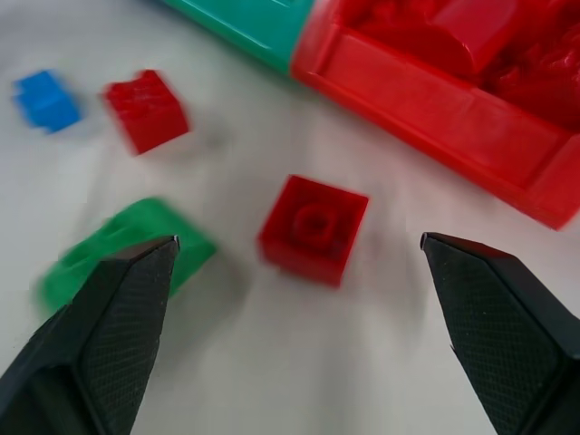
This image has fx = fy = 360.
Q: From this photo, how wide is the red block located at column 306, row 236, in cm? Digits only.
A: 3.0
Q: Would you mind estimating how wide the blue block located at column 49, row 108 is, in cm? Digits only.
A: 2.3
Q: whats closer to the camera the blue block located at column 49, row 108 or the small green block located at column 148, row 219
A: small green block
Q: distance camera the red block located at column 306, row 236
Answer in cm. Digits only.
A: 11.9
